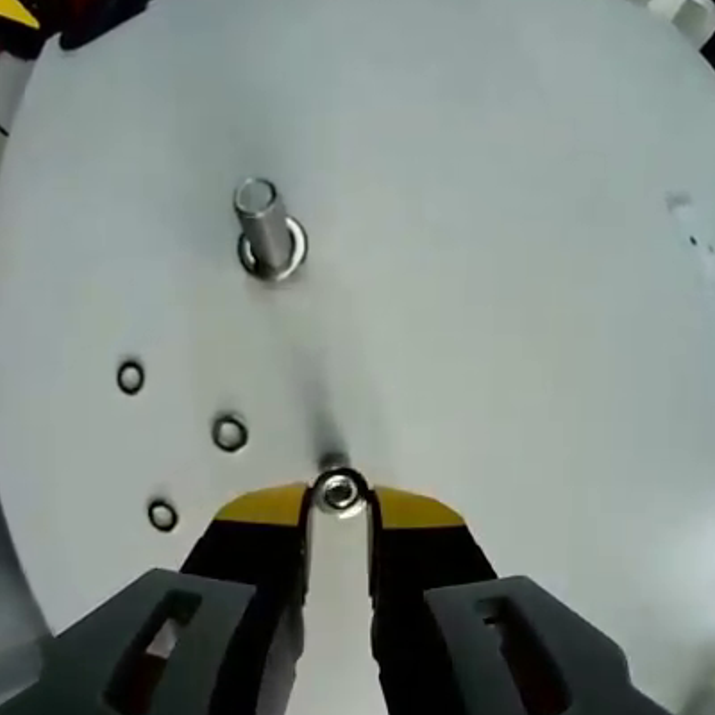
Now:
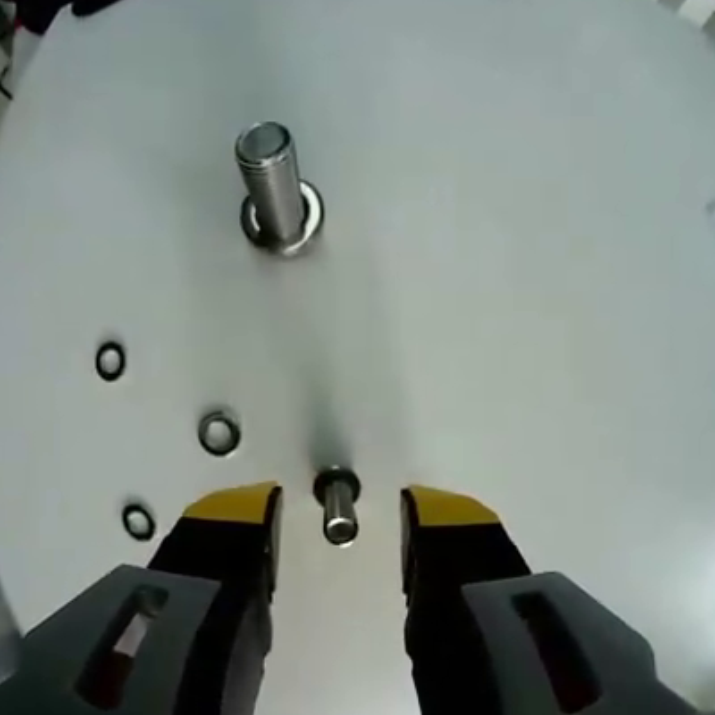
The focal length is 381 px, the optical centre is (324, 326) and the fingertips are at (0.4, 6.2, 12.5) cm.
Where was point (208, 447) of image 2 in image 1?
[221, 445]
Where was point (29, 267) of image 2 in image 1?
[45, 297]
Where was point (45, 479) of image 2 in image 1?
[74, 486]
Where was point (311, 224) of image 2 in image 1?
[299, 253]
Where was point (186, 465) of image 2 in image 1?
[202, 461]
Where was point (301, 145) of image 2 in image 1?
[284, 185]
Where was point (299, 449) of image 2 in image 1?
[301, 445]
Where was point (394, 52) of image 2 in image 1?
[365, 82]
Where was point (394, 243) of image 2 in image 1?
[371, 264]
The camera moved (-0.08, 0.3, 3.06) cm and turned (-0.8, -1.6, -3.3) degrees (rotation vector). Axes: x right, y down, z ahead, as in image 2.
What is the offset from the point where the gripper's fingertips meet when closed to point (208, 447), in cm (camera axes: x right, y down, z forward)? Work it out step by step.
In image 1: (221, 445)
Lens distortion: small
Without the rotation = (221, 445) rotated by (0.8, 1.6, 3.3) degrees = (226, 433)
Parallax in x = 226 − 208 = 18 px
Pixels from centre = 226 − 324 = -98 px
Depth = (focal length × move right − pixels from centre × move ahead) ÷ parallax = (381 × (-0.08) − (-98) × 3.06) ÷ 18 = (-30.48 − (-299.88)) ÷ 18 = 269.4 ÷ 18 = 15.0 cm
Right of the camera ≈ -4.9 cm
Down from the camera ≈ 5.1 cm
Offset = (right, down, depth) − fingertips = (-4.9, 5.1, 15.0) − (0.4, 6.2, 12.5) = (-5.3, -1.1, 2.5) cm
Between the fingers? no
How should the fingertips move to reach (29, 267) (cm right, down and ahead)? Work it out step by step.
In image 1: (45, 297)
Lens distortion: too large to triangulate
Depth ≈ 17.2 cm
Right of the camera ≈ -17.3 cm
Down from the camera ≈ -3.5 cm
Offset = (right, down, depth) − fingertips = (-17.3, -3.5, 17.2) − (0.4, 6.2, 12.5) = (-17.7, -9.7, 4.7) cm
Between the fingers? no
